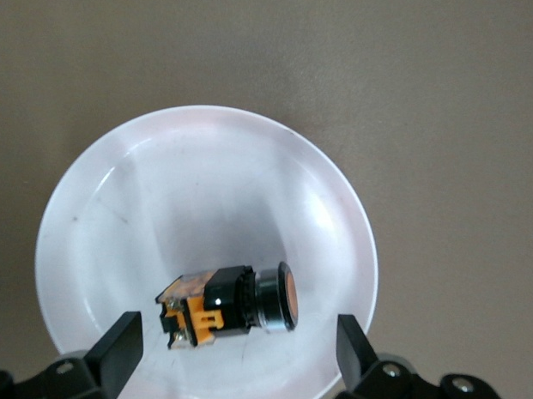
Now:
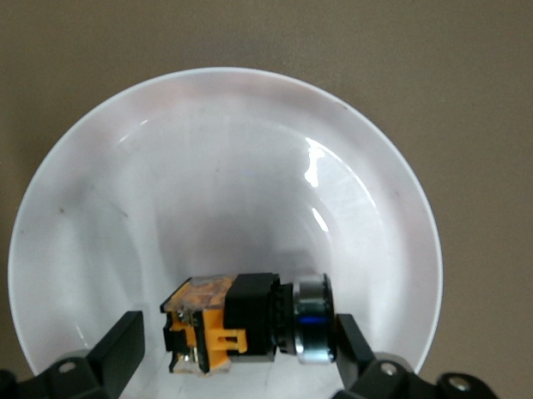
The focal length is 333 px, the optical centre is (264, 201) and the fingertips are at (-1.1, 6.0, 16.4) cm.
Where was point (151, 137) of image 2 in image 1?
[143, 159]
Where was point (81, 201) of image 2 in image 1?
[90, 211]
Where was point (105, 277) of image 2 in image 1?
[112, 273]
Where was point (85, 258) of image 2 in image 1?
[95, 258]
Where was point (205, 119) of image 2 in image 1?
[185, 144]
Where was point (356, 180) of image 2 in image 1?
[310, 189]
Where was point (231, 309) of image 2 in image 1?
[209, 295]
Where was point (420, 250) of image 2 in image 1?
[362, 246]
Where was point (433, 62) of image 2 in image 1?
[372, 90]
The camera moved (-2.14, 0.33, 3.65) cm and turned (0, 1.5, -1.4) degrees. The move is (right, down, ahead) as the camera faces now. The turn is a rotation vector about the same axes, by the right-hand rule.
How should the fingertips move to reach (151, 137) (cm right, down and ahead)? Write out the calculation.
In image 1: (143, 159)
Lens distortion: small
Without the rotation = (143, 159) rotated by (0, -1.5, 1.4) degrees = (134, 156)
Shift in y = 156 - 137 = 19 px
Pixels from centre = 156 - 201 = -45 px
Depth = (focal length * move down - pixels from centre * move ahead) / shift = (333 * 0.33 - (-45) * 3.65) / 19 = (109.89 - (-164.25)) / 19 = 274.14 / 19 = 14.4 cm
Right of the camera = (x - centre x) * depth / focal length = (151 - 264) * 14.4 / 333 = -4.9 cm
Down from the camera = (y - centre y) * depth / focal length = (137 - 201) * 14.4 / 333 = -2.8 cm
Offset = (right, down, depth) - fingertips = (-4.9, -2.8, 14.4) - (-1.1, 6.0, 16.4) = (-3.8, -8.8, -2.0) cm
Would the fingertips close on that exact spot? no
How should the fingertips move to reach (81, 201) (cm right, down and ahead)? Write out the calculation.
In image 1: (90, 211)
Lens distortion: small
Without the rotation = (90, 211) rotated by (0, -1.5, 1.4) degrees = (79, 207)
Shift in y = 207 - 201 = 6 px, too small to triangulate
Depth by eye ~ 14.9 cm
Right of the camera = (x - centre x) * depth / focal length = (81 - 264) * 14.9 / 333 = -8.2 cm
Down from the camera = (y - centre y) * depth / focal length = (201 - 201) * 14.9 / 333 = 0.0 cm
Offset = (right, down, depth) - fingertips = (-8.2, 0.0, 14.9) - (-1.1, 6.0, 16.4) = (-7.1, -6.0, -1.5) cm
Would the fingertips close on that exact spot? no
